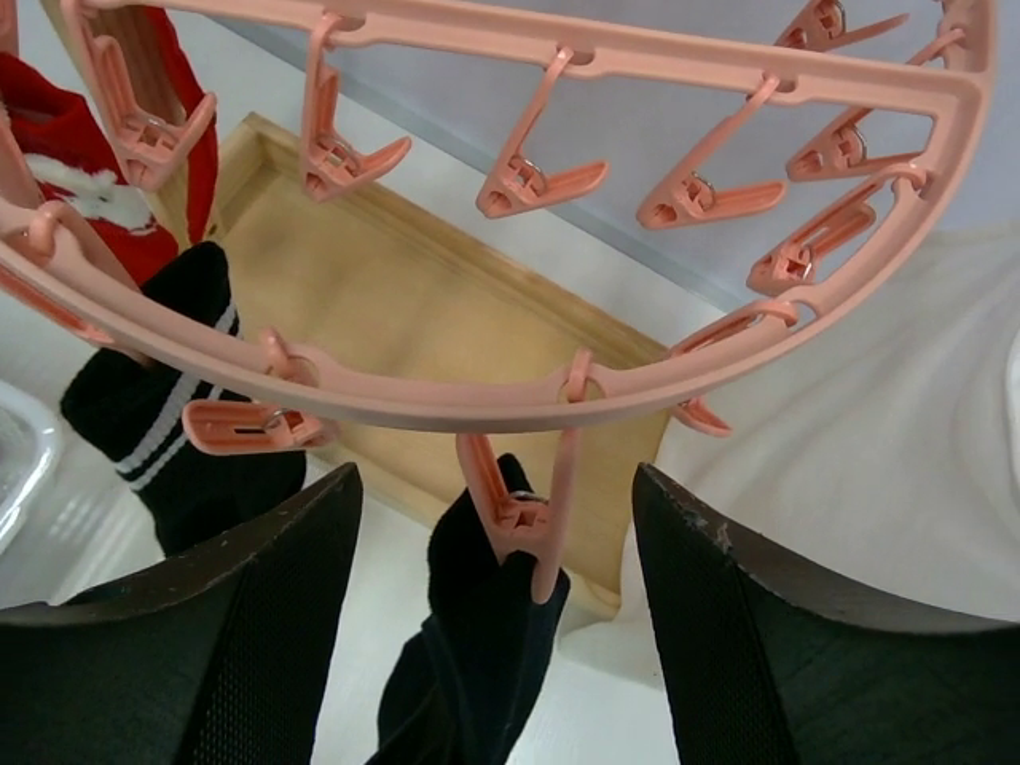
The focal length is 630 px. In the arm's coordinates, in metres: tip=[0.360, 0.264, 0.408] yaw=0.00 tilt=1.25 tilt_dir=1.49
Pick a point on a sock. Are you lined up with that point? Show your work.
Sock: at (121, 405)
Where the gripper would land if it went straight down: (387, 583)
Gap right in the picture ≈ -0.103 m
Gap up in the picture ≈ 0.027 m
Picture right, in the arm's axes = (cos(yaw), sin(yaw)) = (cos(0.00), sin(0.00)) = (1.000, 0.000)
Picture up, in the arm's axes = (-sin(yaw), cos(yaw)) = (0.000, 1.000)
Move = gap right · picture right + gap up · picture up = -0.103 · (1.000, 0.000) + 0.027 · (0.000, 1.000) = (-0.103, 0.027) m
Target = tip + move = (0.360, 0.264) + (-0.103, 0.027) = (0.257, 0.291) m
Distance to move = √((-0.103)² + 0.027²) = 0.106 m
Lined up (within 0.02 m)? 0.106 ≥ 0.02, so no
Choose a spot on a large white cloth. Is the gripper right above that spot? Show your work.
Large white cloth: at (869, 455)
Where the gripper would land if it went straight down: (387, 583)
Gap right in the picture ≈ 0.218 m
Gap up in the picture ≈ 0.047 m
Picture right, in the arm's axes = (cos(yaw), sin(yaw)) = (cos(0.00), sin(0.00)) = (1.000, 0.000)
Picture up, in the arm's axes = (-sin(yaw), cos(yaw)) = (0.000, 1.000)
Move = gap right · picture right + gap up · picture up = 0.218 · (1.000, 0.000) + 0.047 · (0.000, 1.000) = (0.218, 0.047) m
Target = tip + move = (0.360, 0.264) + (0.218, 0.047) = (0.578, 0.311) m
Distance to move = √(0.218² + 0.047²) = 0.223 m
Lined up (within 0.02 m)? 0.223 ≥ 0.02, so no
